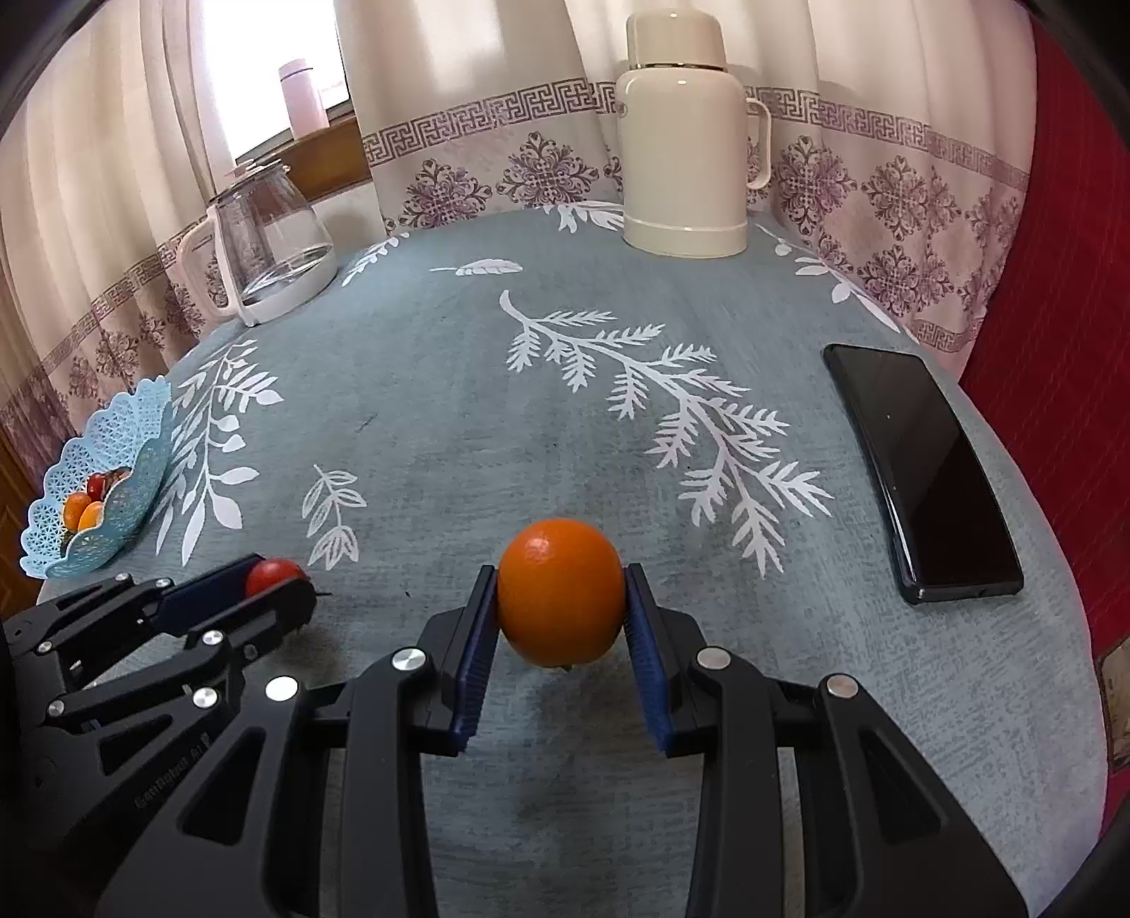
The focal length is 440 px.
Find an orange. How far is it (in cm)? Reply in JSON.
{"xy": [558, 572], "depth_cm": 10.2}
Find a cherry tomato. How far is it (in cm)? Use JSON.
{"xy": [268, 572], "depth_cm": 13.2}
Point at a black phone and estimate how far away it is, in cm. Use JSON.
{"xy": [931, 454], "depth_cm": 15.5}
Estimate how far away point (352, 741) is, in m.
0.051
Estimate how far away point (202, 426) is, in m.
0.281
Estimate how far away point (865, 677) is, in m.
0.106
